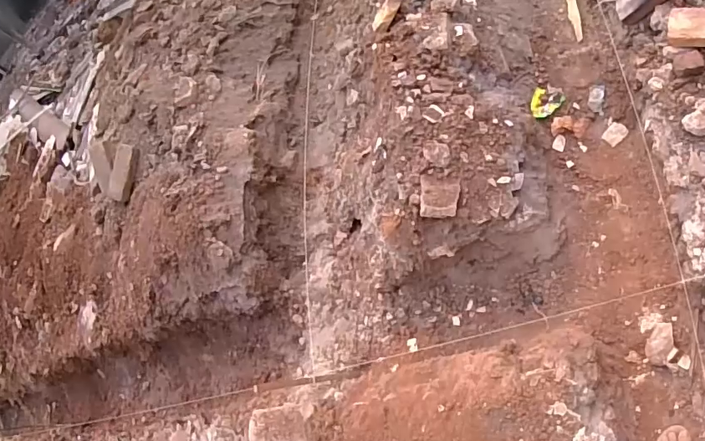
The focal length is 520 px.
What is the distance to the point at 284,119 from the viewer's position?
2060 mm

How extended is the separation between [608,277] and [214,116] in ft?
4.898

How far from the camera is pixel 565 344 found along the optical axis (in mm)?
1081

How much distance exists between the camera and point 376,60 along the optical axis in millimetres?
1460

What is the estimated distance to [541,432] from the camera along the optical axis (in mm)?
985

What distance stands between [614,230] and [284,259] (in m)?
1.136

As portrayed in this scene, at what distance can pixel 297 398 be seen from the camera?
153.9 centimetres

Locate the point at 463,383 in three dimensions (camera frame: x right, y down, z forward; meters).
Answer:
(0.247, 0.375, 1.128)

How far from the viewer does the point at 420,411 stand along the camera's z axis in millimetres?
1124

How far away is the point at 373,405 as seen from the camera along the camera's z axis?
123.8 centimetres

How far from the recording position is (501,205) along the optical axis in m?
1.239

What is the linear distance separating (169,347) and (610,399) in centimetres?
184.3

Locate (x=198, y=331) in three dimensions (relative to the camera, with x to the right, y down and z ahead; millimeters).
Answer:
(-637, 409, 1967)

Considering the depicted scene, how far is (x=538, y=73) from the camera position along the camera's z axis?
151.9 cm

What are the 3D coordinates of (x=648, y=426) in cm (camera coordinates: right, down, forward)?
(73.0, 53.0, 107.2)

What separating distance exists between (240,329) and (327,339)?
405 mm
